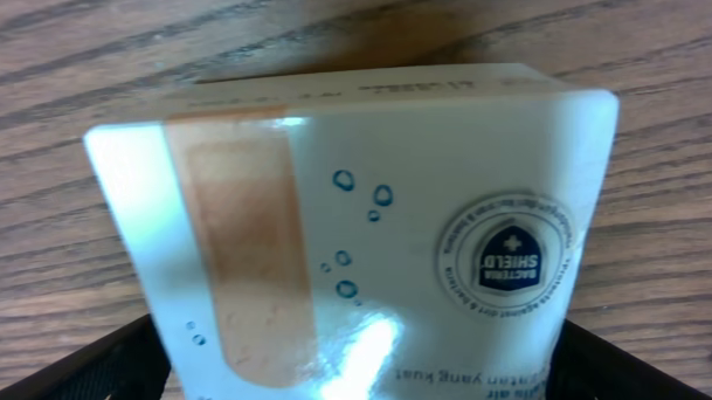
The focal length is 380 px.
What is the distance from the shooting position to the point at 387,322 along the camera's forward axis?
0.066 m

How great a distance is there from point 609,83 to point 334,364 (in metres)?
0.086

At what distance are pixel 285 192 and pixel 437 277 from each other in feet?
0.091

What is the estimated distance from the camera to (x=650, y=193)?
9.9 centimetres

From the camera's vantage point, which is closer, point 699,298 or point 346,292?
point 346,292

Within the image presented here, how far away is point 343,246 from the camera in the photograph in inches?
2.38

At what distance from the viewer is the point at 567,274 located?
0.061 meters

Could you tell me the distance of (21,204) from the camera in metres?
0.099

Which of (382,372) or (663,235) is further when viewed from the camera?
(663,235)

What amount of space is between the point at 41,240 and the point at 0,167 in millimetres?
22

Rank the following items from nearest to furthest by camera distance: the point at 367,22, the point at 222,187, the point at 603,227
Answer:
the point at 222,187 < the point at 367,22 < the point at 603,227

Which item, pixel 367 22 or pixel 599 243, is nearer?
pixel 367 22

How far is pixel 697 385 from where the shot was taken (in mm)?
129

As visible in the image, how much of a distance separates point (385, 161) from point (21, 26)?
0.089 metres

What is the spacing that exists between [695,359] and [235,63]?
0.163m

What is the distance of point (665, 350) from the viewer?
0.122m

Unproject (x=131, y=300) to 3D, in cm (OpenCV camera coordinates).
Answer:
(-6.8, 3.0, 11.3)

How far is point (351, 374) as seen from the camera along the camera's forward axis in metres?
0.071

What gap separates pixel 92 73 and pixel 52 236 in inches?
1.98

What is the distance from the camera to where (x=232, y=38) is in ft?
0.271

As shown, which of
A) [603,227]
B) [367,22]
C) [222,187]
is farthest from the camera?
[603,227]

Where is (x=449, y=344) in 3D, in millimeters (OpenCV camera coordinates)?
(16, 25, 66)

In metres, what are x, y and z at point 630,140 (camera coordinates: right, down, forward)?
(0.067, -0.014, 0.093)
